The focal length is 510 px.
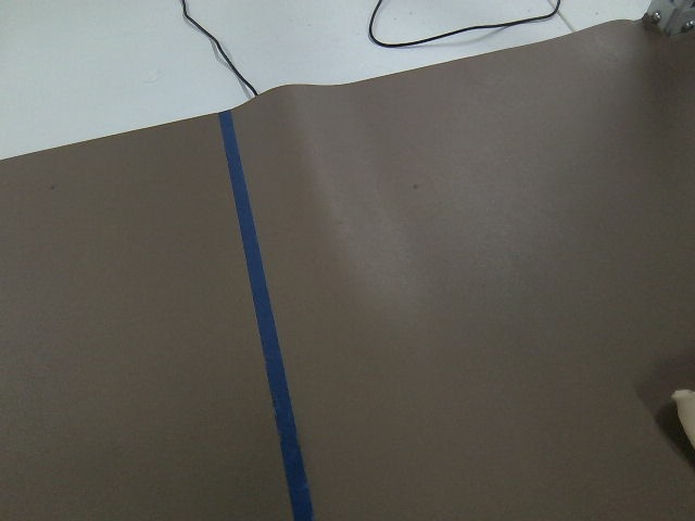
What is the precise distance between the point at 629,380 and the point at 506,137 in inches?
7.40

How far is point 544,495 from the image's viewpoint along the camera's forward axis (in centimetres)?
25.1

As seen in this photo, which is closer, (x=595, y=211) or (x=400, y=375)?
(x=400, y=375)

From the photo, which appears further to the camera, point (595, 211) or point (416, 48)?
point (416, 48)

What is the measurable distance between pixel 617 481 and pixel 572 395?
4.6 cm

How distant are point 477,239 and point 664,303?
11.5cm

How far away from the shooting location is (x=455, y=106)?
0.391 m

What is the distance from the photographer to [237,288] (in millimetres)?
319

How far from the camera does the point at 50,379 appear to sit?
0.294 meters

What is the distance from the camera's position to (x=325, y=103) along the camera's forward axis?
39.8 cm

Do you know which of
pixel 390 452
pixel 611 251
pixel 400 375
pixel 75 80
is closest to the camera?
pixel 390 452

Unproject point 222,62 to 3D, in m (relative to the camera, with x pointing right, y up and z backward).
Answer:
(-0.147, 0.235, -0.590)

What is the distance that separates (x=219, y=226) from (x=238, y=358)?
0.319 ft

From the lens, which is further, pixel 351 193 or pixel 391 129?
pixel 391 129

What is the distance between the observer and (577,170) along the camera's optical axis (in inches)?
13.94

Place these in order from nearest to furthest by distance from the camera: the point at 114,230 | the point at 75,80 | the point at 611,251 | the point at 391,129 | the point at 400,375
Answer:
the point at 400,375
the point at 611,251
the point at 114,230
the point at 391,129
the point at 75,80

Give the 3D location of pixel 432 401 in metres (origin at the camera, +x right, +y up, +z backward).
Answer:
(0.046, -0.076, -0.277)

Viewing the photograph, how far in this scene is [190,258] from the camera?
33.1 centimetres

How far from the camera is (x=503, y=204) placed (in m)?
0.342

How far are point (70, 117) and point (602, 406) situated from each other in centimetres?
57.5

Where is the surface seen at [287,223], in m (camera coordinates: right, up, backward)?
(-0.041, 0.027, -0.342)

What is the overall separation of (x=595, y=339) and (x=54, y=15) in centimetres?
73.3

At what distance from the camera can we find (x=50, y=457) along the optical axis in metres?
0.271
